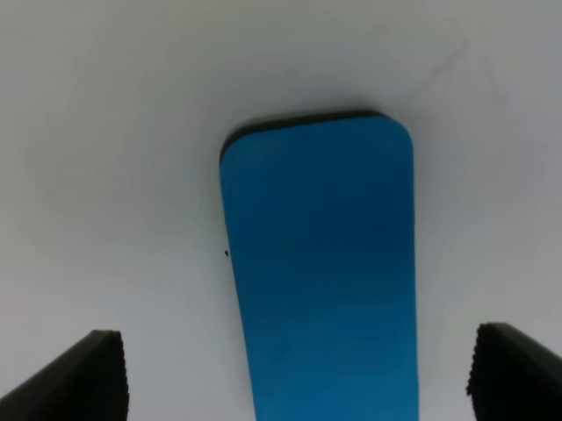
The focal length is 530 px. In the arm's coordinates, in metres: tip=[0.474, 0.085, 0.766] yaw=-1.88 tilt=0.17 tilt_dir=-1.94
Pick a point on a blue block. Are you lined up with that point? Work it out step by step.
Blue block: at (319, 189)
Going straight down, the gripper lands at: (279, 279)
Offset right in the picture ≈ 0.011 m
Offset up in the picture ≈ 0.027 m
Picture right, in the arm's axes = (cos(yaw), sin(yaw)) = (cos(-1.88), sin(-1.88)) = (-0.304, -0.953)
Picture up, in the arm's axes = (-sin(yaw), cos(yaw)) = (0.953, -0.304)
Move = offset right × picture right + offset up × picture up = 0.011 × (-0.304, -0.953) + 0.027 × (0.953, -0.304) = (0.022, -0.019) m
Target = tip + move = (0.474, 0.085) + (0.022, -0.019) = (0.496, 0.066) m
Distance to move = √(0.022² + (-0.019)²) = 0.029 m
Lined up (within 0.02 m)? 0.029 ≥ 0.02, so no
